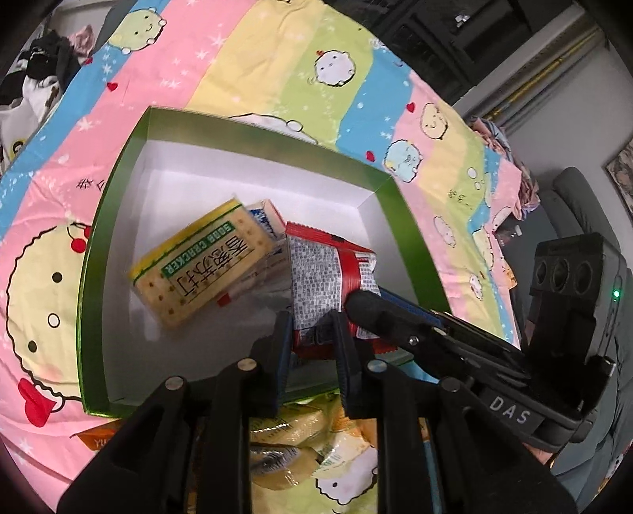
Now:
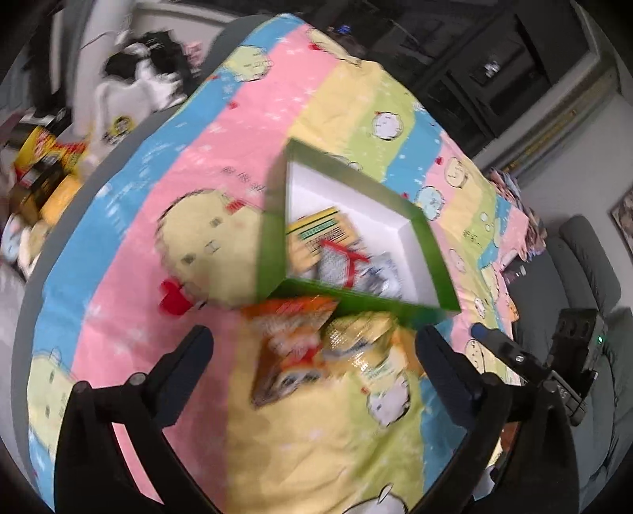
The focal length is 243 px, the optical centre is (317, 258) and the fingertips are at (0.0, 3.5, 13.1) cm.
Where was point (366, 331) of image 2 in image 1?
[282, 435]
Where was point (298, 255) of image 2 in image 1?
[159, 309]
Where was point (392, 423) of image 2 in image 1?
[355, 498]
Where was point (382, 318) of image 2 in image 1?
[305, 411]
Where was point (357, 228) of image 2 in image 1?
[282, 222]
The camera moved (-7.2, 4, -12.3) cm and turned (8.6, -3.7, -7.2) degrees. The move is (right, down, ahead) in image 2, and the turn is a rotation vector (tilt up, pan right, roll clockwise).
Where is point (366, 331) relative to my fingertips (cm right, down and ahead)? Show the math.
Match in image 1: (282, 435)
Lens distortion: too large to triangulate
Depth by eye ≈ 21.2 cm
Right of the camera ≈ 4.5 cm
Down from the camera ≈ 6.6 cm
Offset = (right, down, depth) − fingertips = (4.5, 6.6, 21.2) − (0.0, 3.5, 13.1) = (4.5, 3.1, 8.1) cm
If I closed now, would that point be between the fingertips? no
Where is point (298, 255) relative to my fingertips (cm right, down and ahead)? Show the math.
Match in image 1: (159, 309)
Lens distortion: too large to triangulate
Depth by eye ≈ 25.2 cm
Right of the camera = (x − centre x) × depth ÷ focal length = (298 − 317) × 25.2 ÷ 243 = -2.0 cm
Down from the camera = (y − centre y) × depth ÷ focal length = (255 − 258) × 25.2 ÷ 243 = -0.3 cm
Offset = (right, down, depth) − fingertips = (-2.0, -0.3, 25.2) − (0.0, 3.5, 13.1) = (-2.0, -3.8, 12.1) cm
If I closed now, would that point be between the fingertips? no
